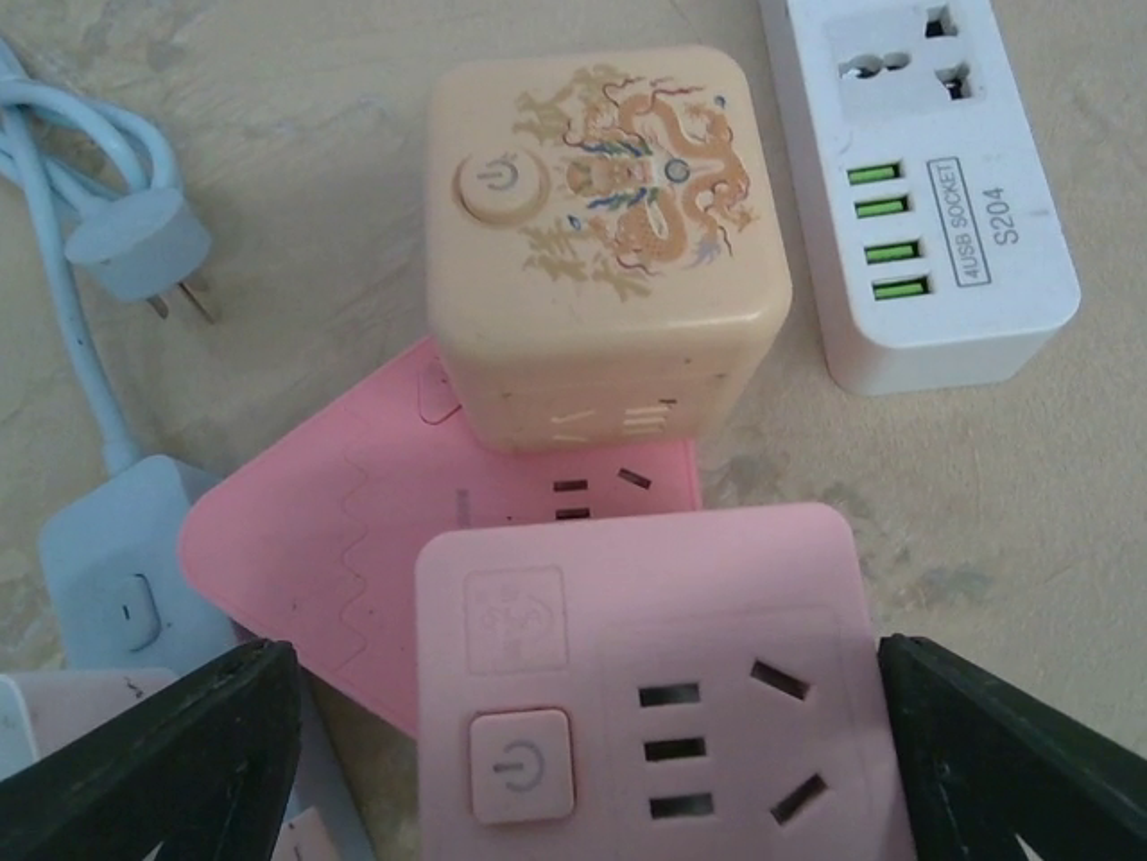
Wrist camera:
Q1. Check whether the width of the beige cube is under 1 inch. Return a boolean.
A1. false

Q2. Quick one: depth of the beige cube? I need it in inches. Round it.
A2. 4 inches

